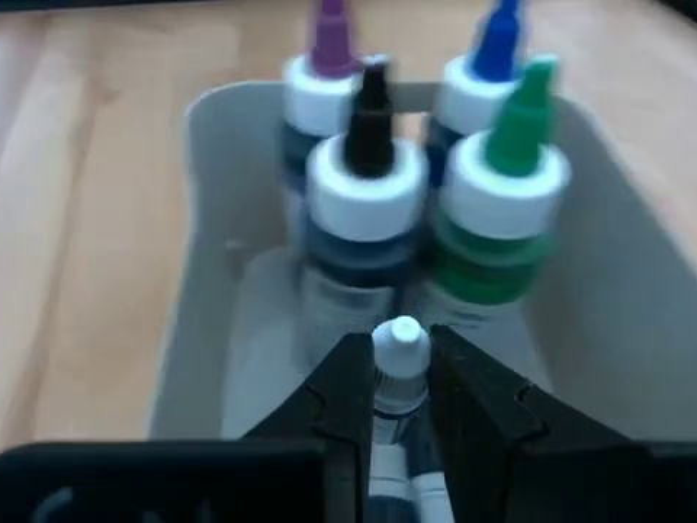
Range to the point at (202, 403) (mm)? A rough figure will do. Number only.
149

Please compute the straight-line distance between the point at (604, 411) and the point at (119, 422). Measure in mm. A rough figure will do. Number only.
166

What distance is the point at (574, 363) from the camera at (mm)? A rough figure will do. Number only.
165

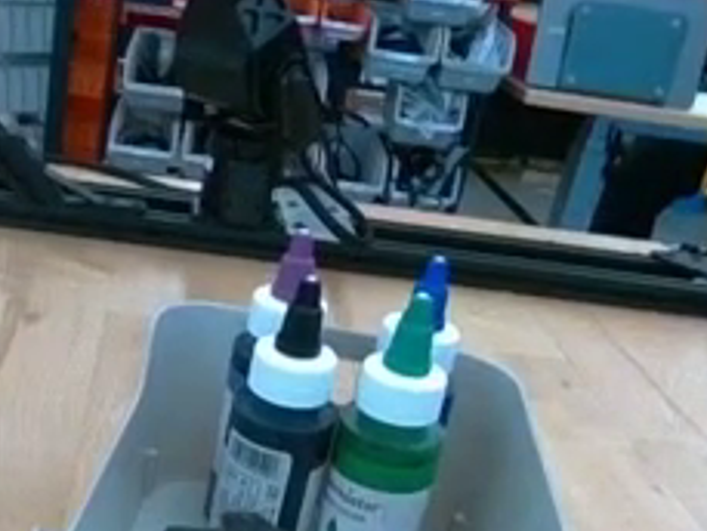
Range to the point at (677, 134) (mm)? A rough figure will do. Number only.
2342

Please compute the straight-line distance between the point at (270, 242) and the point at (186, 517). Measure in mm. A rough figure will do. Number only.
346

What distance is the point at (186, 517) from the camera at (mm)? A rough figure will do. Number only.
388

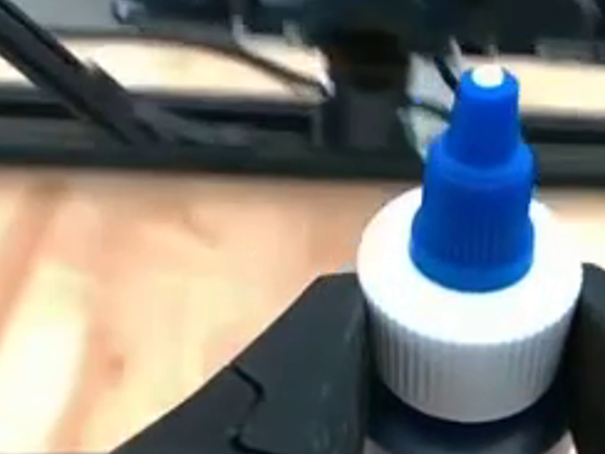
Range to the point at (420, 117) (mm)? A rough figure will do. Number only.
494

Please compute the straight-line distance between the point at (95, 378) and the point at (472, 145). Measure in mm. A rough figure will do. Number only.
315

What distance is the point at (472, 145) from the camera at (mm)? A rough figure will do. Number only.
86

